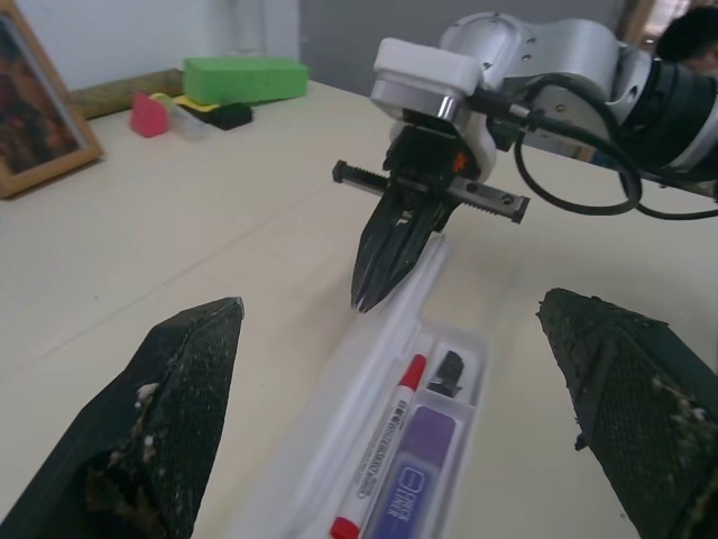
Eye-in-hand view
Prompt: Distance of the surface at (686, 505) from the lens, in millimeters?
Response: Around 60 mm.

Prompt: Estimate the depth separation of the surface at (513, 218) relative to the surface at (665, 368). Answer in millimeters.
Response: Around 190 mm.

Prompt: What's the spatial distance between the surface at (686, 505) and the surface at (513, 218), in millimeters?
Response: Around 210 mm.

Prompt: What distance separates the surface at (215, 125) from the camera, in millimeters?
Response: Around 689 mm.

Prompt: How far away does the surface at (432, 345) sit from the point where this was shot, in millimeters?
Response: Around 322 mm.

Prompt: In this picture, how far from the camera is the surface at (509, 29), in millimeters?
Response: Around 268 mm.

